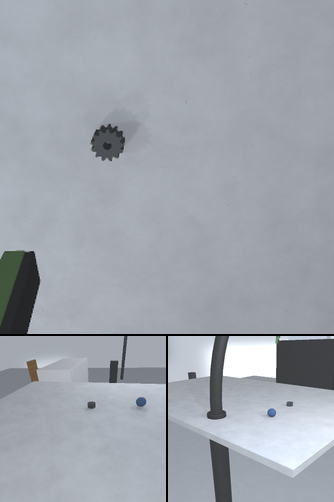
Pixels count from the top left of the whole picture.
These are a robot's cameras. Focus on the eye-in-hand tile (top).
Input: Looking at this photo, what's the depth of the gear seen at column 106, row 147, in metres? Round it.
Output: 0.41 m
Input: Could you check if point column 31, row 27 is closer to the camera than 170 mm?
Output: No
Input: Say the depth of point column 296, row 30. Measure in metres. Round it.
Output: 0.39 m
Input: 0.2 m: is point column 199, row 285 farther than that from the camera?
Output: Yes
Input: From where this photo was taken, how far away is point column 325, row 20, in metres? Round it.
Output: 0.38 m
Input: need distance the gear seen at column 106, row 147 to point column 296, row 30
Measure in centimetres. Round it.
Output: 22 cm
